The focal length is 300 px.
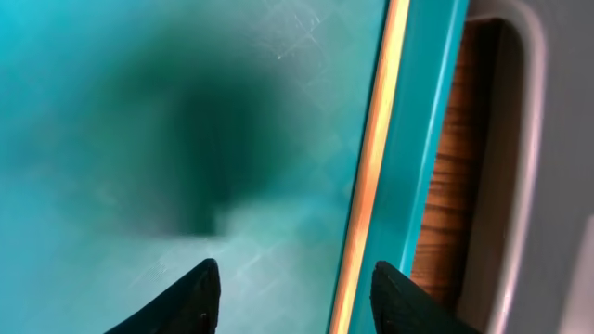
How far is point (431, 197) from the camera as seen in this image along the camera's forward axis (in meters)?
0.120

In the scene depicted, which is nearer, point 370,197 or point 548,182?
point 548,182

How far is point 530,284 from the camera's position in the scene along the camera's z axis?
0.291ft

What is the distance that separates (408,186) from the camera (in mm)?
108

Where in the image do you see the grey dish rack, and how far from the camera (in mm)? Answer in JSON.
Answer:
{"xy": [557, 186], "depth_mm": 81}

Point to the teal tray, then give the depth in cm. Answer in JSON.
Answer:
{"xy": [139, 93], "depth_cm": 9.8}

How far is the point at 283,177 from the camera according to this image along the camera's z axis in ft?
0.366

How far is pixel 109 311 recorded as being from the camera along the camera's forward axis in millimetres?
113

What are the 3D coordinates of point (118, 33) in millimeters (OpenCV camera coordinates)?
(-55, -41, 93)

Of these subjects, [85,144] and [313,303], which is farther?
[313,303]

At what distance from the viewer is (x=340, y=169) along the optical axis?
0.374 ft

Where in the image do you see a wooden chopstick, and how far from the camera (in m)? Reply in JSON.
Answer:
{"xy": [372, 167], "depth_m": 0.112}

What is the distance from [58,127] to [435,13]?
12.7 centimetres

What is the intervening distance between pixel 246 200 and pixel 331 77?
5.4 cm

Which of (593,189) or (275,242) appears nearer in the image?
(593,189)

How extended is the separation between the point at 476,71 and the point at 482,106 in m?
0.014

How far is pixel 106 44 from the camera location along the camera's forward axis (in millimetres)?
93

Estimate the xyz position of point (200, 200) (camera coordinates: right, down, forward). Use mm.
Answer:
(-34, 13, 109)

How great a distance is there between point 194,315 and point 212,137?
0.183 ft

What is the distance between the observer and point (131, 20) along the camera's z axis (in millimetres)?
92
